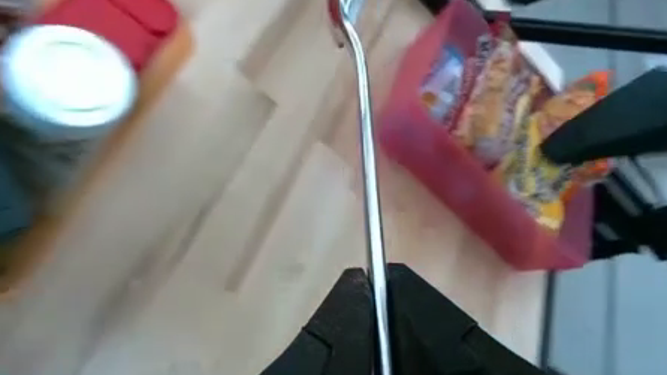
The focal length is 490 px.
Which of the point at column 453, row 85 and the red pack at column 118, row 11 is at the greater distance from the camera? point at column 453, row 85
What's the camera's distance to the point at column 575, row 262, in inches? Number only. 18.6
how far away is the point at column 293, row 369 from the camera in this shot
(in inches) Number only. 2.4
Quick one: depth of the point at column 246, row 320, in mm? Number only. 312
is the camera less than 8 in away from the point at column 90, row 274 Nope
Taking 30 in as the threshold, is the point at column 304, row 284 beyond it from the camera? Nope
